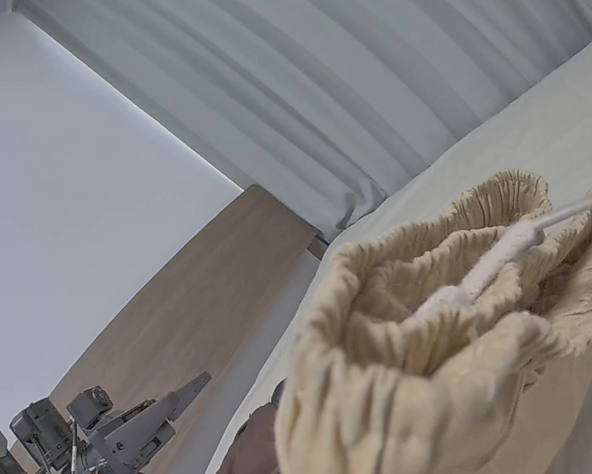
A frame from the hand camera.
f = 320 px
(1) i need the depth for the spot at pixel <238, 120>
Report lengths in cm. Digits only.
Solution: 135.4
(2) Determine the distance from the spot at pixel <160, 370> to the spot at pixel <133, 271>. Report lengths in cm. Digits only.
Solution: 38.6
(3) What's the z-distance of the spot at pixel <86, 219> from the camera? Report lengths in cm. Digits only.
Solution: 112.7
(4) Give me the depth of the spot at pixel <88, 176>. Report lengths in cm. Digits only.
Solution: 122.2
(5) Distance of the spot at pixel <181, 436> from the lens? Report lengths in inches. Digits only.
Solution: 32.0
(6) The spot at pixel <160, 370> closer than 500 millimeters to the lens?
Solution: no
